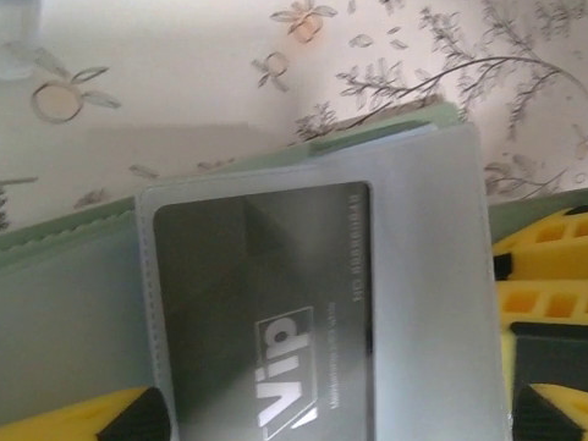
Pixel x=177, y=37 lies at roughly 0.11m from the camera.
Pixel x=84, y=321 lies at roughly 0.10m from the camera.
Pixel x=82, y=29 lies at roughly 0.10m from the camera.
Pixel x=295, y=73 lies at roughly 0.13m from the camera.
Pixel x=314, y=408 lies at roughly 0.13m from the camera.
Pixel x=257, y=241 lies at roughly 0.11m from the camera.
